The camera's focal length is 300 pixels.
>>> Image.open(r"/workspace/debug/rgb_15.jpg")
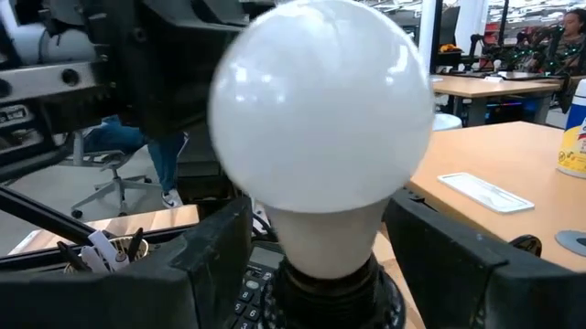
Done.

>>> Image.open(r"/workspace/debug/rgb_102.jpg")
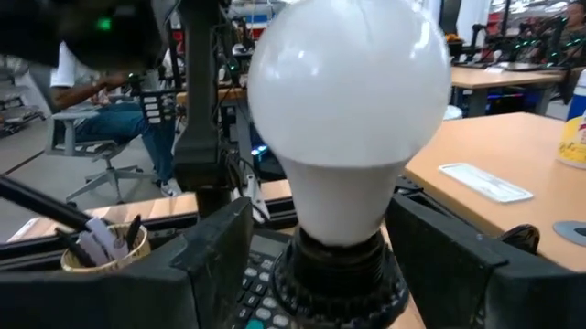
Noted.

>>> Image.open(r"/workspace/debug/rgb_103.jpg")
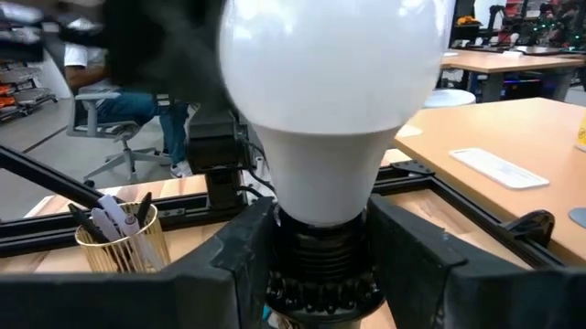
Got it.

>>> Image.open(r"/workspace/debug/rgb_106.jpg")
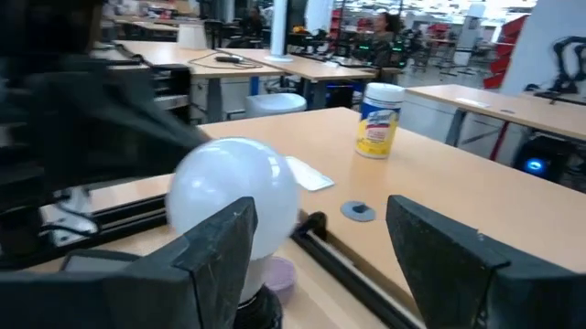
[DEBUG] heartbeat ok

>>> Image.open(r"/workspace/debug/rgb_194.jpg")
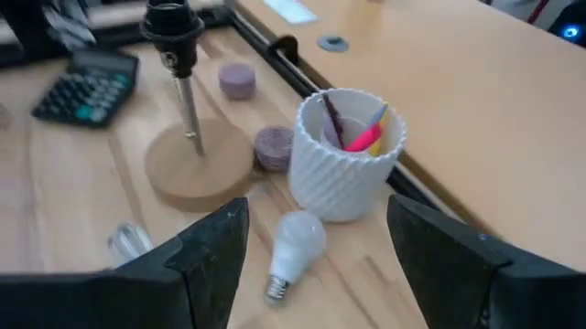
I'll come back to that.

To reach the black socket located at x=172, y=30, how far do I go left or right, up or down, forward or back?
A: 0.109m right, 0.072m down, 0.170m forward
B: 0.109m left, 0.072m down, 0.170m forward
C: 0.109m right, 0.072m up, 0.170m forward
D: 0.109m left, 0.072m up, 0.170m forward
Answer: D
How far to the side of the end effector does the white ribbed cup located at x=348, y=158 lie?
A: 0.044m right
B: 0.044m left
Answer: A
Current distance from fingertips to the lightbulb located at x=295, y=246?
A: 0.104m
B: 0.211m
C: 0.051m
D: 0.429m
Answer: B
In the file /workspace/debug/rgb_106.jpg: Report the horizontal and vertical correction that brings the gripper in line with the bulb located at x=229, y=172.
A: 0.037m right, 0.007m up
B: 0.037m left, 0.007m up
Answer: B
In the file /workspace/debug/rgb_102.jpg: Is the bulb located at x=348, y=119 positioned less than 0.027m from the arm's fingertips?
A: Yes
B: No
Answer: B
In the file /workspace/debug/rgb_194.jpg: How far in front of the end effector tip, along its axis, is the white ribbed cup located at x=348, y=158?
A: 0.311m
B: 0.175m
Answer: B
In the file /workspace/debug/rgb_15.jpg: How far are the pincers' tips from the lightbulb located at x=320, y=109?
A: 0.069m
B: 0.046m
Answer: B
